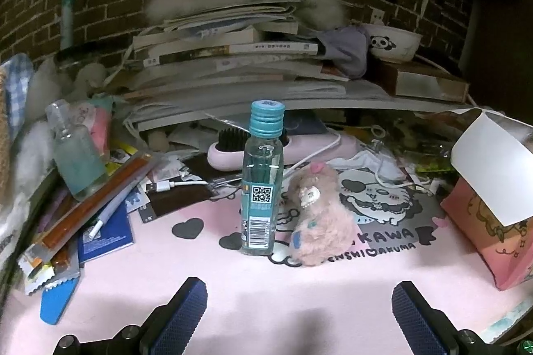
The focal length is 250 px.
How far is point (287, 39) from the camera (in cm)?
32.5
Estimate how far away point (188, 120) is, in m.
0.278
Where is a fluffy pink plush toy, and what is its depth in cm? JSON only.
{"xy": [317, 217], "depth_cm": 18.9}
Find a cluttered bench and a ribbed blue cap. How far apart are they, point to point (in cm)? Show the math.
Cluttered bench: pixel (338, 327), depth ≈ 16.1 cm
Ribbed blue cap: pixel (267, 120), depth ≈ 14.1 cm
Difference in the image plane ≈ 14.2 cm
Depth difference = 16.1 - 14.1 = 2.0 cm
Distance = √(difference in the image plane² + depth difference²) = √(14.2² + 2.0²) = 14.3 cm
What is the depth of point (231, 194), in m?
0.252
